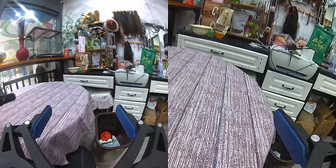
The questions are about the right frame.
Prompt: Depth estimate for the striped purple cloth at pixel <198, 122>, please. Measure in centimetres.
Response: Around 25.2 cm.

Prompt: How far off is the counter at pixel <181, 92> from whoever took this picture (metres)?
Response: Around 0.321 m.

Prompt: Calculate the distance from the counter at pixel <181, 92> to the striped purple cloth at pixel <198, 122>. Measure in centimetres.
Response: Around 12.0 cm.

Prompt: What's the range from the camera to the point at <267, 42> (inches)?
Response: Around 50.5 in.

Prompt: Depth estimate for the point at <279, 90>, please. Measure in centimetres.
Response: Around 111.8 cm.

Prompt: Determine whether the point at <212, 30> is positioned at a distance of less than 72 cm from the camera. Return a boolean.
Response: False

